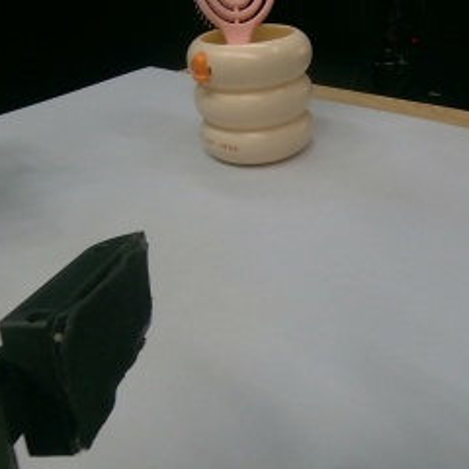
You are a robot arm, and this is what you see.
width of the cream holder located at (253, 94) less than 4 centimetres? Write 1 for yes and 0 for no.
Answer: 0
What should the robot do to move the cream holder located at (253, 94) to where the pink brush located at (231, 20) is? Give the distances along the camera's left/right, up/down and forward/back. In cm, please. Use signs: + is right and down and forward.
Answer: (-1.8, -6.3, +0.9)
